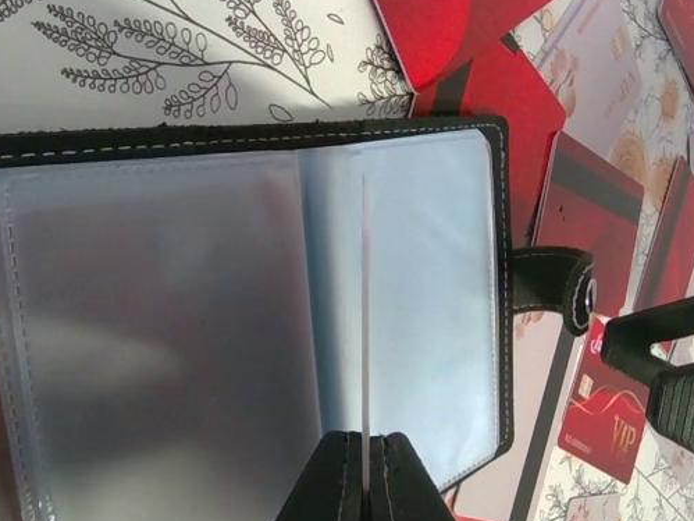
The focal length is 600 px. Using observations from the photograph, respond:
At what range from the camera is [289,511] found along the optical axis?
6.7 cm

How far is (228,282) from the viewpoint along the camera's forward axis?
112 millimetres

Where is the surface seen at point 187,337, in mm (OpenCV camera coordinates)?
(-28, 14, 107)

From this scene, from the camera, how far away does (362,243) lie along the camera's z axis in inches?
5.28

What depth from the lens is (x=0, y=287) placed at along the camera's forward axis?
0.281 ft

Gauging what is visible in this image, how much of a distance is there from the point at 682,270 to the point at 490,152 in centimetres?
19.4

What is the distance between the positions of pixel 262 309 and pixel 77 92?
50 mm

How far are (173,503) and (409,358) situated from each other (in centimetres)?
6.5

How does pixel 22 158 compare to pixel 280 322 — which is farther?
pixel 280 322

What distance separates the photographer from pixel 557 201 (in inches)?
8.07

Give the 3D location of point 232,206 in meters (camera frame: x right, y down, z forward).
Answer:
(-0.021, -0.010, 0.110)

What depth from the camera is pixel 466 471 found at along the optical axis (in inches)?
6.79

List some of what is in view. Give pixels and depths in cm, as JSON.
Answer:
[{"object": "card holder", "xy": [182, 333], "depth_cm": 10.7}]

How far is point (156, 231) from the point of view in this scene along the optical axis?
0.10 metres

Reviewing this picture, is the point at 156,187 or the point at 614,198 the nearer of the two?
the point at 156,187

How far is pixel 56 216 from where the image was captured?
8.6 centimetres

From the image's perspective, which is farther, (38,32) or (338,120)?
(338,120)
